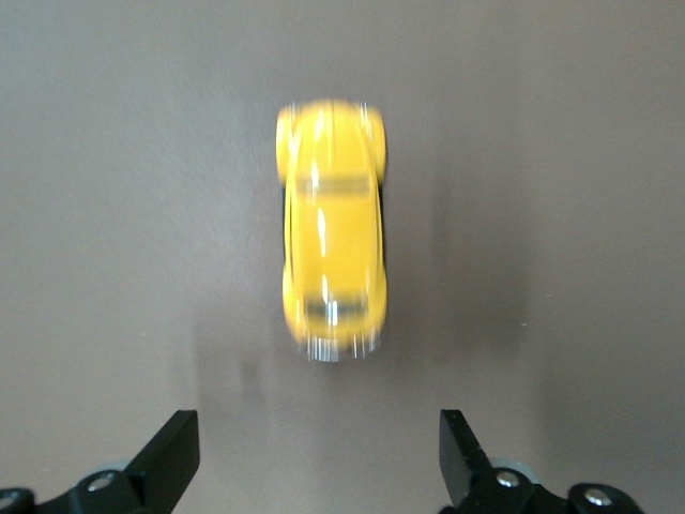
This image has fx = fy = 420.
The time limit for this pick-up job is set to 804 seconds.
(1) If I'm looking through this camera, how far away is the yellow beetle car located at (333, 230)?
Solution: About 150 millimetres from the camera.
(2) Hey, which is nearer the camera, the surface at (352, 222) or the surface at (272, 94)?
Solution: It looks like the surface at (352, 222) is nearer.
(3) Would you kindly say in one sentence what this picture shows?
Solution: The picture shows a yellow toy car on a grey surface, with two black gripper fingers at the bottom edge.
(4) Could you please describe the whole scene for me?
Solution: A yellow toy car is seen from above on a plain grey surface, looking slightly blurred. Two black gripper fingers with metal screws reach in from the bottom corners. Soft shadows fall across the surface.
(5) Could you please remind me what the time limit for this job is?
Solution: 804 seconds
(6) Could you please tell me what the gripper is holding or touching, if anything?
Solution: The gripper isn't holding or touching anything.
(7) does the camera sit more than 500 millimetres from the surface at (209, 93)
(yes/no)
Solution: no
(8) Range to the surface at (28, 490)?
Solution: The surface at (28, 490) sits about 102 millimetres away.
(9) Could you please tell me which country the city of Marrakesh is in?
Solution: Marrakesh is in Morocco.
